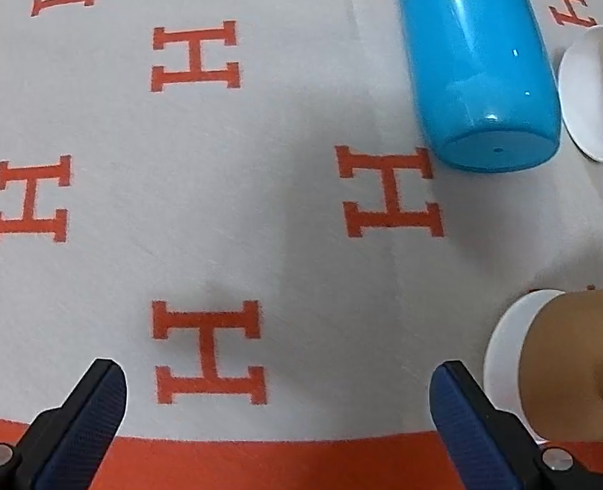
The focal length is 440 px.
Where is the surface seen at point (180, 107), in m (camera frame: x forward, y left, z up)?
(0.220, 0.063, 0.073)

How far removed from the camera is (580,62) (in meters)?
0.216

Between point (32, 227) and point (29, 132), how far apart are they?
0.192 ft

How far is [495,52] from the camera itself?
171 millimetres

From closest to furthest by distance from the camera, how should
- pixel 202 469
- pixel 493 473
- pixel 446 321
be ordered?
pixel 493 473, pixel 202 469, pixel 446 321

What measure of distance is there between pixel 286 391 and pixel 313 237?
0.236 ft

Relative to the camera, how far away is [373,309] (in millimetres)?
201

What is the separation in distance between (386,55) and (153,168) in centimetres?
14.4

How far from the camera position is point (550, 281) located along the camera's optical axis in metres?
0.211

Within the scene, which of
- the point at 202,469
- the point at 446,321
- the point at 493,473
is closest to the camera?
the point at 493,473

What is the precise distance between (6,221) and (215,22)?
0.165m

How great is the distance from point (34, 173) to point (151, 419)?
5.64 inches

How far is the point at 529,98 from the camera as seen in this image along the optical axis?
0.558ft

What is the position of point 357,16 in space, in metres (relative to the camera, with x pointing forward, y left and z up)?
(0.242, -0.036, 0.138)

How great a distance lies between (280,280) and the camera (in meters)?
0.202

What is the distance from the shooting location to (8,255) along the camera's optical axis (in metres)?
0.195

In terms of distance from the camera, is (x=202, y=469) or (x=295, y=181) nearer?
(x=202, y=469)

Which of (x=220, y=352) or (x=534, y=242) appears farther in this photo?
(x=534, y=242)

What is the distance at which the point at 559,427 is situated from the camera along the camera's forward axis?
146mm

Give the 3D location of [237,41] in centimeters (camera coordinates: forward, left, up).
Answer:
(23.2, 3.5, 11.6)

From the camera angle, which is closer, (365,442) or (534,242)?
(365,442)

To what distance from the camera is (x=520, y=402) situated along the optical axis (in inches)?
6.49

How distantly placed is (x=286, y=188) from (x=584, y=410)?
0.537 feet
